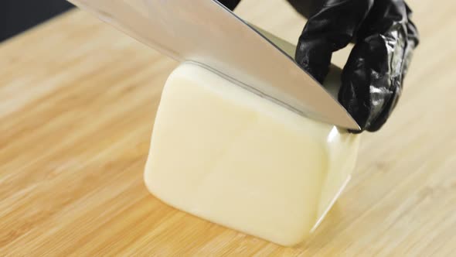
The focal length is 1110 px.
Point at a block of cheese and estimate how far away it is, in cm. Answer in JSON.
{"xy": [243, 159], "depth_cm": 54.0}
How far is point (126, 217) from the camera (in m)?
0.566
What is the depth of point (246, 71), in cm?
52.0
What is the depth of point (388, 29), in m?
0.538
